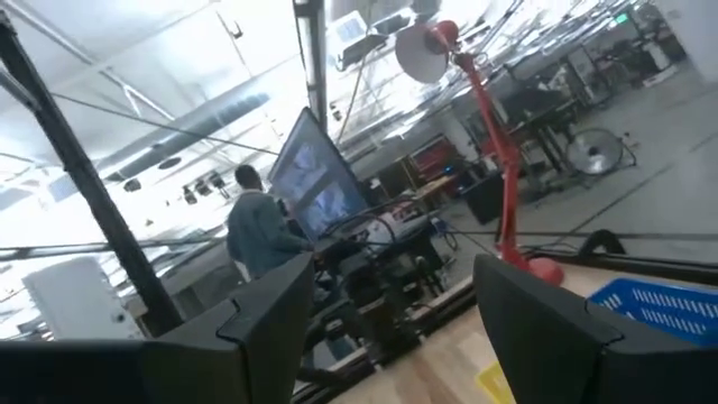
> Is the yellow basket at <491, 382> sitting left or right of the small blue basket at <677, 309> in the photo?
left
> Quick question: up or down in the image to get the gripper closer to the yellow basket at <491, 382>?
down
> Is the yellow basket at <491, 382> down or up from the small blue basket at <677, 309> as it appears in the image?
down
